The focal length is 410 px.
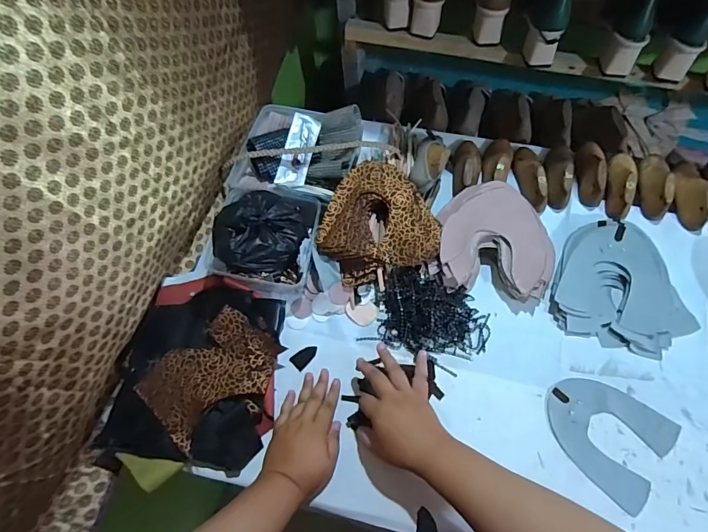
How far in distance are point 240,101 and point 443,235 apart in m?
0.430

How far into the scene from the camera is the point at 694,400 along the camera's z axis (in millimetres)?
589

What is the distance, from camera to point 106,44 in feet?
1.447

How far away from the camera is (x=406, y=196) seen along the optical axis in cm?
66.5

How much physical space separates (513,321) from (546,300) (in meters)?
0.070

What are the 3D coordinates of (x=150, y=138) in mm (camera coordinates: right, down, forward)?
(-258, -160, 535)

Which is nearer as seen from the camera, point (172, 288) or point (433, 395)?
point (433, 395)

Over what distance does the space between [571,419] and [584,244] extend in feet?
0.922

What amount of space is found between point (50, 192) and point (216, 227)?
24.4 centimetres

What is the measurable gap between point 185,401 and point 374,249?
35.3 centimetres

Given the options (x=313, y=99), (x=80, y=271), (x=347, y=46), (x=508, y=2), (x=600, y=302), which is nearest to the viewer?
(x=80, y=271)

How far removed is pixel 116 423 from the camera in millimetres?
605

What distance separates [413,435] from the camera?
46.8cm

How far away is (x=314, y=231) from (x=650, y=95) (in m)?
0.942

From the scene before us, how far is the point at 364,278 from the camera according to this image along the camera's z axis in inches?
25.82

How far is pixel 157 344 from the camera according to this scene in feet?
2.117

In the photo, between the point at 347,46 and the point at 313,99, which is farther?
the point at 313,99

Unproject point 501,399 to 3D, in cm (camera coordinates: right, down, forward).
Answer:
(22.1, 19.9, 60.2)

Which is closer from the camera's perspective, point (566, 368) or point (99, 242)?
point (99, 242)

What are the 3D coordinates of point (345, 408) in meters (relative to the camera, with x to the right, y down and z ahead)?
(-0.013, 0.211, 0.602)

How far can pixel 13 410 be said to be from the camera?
0.446 metres

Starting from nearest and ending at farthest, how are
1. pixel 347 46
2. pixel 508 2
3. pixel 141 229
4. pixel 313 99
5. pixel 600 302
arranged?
pixel 141 229, pixel 600 302, pixel 508 2, pixel 347 46, pixel 313 99

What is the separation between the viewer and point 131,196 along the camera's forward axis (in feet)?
1.733
